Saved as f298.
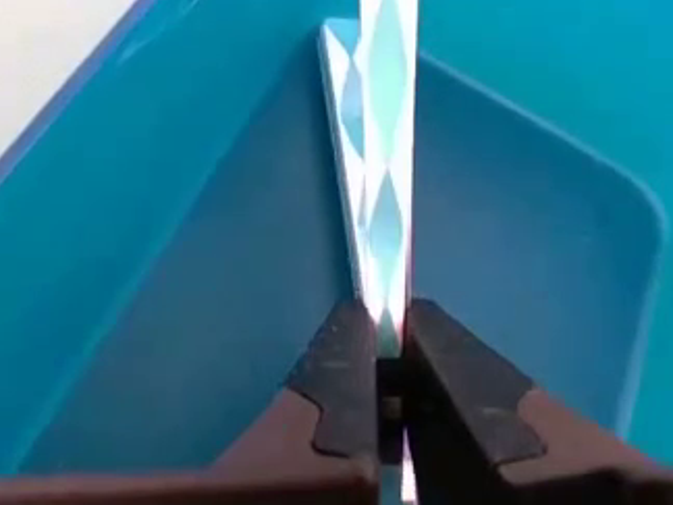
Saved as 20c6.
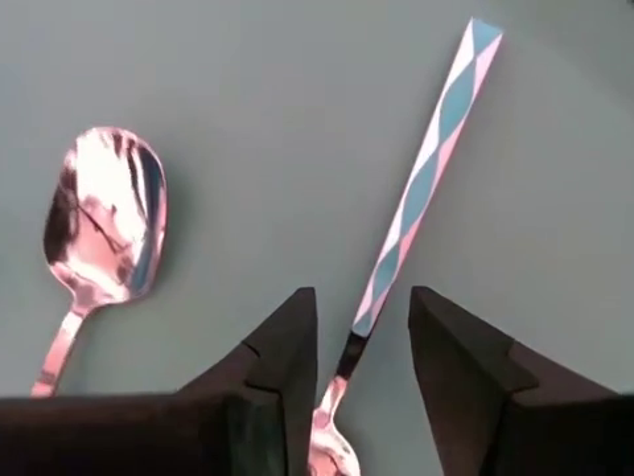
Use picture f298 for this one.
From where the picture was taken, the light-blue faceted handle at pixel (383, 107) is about 106 mm away.
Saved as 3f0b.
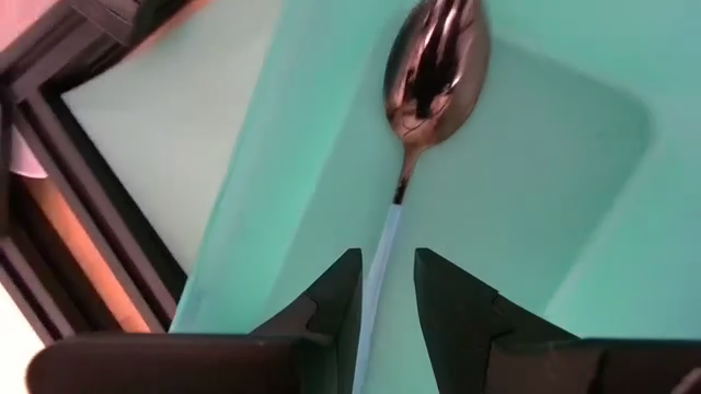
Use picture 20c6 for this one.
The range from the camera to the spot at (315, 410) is 125 mm.
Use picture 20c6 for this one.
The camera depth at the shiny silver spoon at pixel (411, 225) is 130 mm.
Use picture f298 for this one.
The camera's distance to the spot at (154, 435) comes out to 128 mm.
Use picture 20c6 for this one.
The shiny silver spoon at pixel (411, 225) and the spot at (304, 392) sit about 70 mm from each other.
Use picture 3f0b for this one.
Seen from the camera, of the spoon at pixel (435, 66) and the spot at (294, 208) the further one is the spot at (294, 208).
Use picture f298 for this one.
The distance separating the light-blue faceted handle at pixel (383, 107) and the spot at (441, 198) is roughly 66 mm.
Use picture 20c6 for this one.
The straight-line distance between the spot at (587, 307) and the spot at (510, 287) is 23 mm.
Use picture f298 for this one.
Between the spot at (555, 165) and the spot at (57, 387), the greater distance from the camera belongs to the spot at (555, 165).
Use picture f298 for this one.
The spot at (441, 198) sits 169 mm from the camera.
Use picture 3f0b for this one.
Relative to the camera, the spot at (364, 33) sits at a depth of 146 mm.
